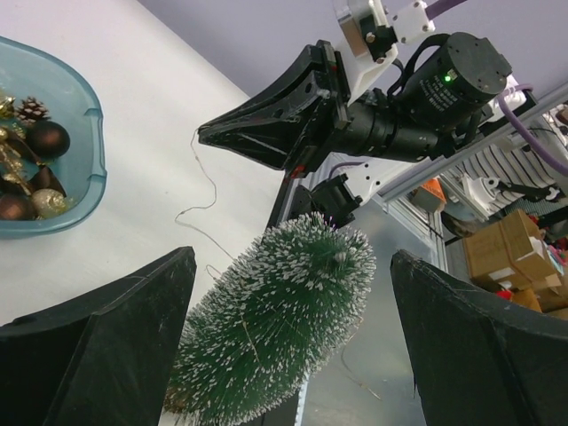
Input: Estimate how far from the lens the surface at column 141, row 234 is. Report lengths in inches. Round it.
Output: Maybe 19 in.
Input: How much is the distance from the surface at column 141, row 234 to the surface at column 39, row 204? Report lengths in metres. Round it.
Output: About 0.13 m apart.
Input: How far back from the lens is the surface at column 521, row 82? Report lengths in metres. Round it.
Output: Looks like 0.70 m.
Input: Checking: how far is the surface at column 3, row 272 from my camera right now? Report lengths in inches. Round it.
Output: I'd say 15 in.
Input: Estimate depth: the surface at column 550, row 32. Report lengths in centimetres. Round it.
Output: 65 cm.
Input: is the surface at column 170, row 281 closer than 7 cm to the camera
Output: no
